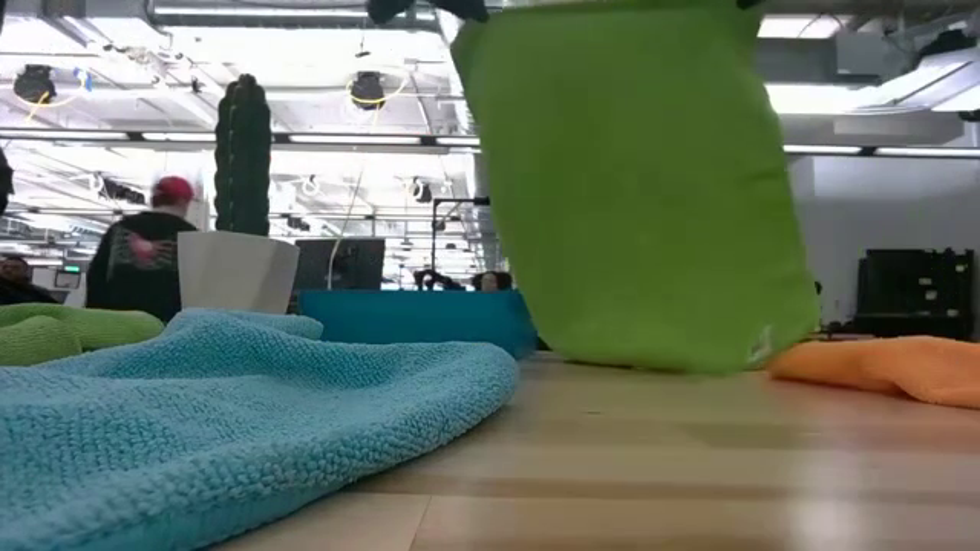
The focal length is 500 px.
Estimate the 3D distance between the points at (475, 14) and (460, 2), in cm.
1.7
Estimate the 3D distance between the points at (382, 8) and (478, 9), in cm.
10.2
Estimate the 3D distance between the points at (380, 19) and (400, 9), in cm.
3.5
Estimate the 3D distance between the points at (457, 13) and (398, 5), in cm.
9.8
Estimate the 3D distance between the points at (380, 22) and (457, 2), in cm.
10.0
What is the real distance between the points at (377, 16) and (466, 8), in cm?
10.4
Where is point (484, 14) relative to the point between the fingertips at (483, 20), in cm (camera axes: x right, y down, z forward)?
0.1, -0.4, -0.4
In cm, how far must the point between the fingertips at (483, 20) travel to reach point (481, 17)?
0.6
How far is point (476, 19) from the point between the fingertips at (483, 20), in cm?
0.8
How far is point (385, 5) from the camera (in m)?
0.487
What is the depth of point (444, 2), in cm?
45.6
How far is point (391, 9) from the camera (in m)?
0.519
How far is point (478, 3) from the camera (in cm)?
45.8
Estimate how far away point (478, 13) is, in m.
0.459
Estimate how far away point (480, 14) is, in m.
0.460
